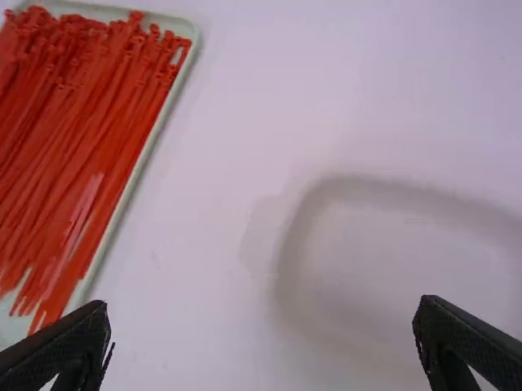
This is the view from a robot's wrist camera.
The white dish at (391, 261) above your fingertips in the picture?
Yes.

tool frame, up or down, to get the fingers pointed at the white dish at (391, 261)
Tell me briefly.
The gripper should go down.

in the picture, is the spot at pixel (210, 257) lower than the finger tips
No.

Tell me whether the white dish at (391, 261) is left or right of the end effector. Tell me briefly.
Right, I think.

